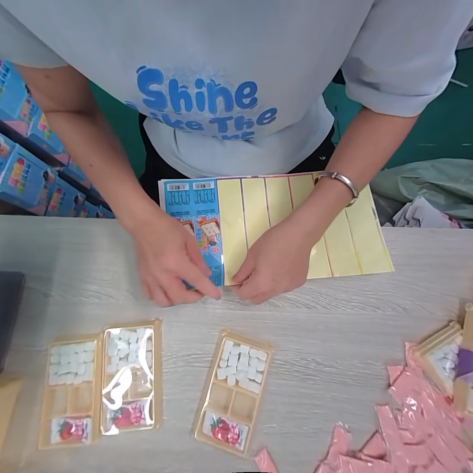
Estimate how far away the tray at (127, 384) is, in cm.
30.9
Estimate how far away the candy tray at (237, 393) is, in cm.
30.3
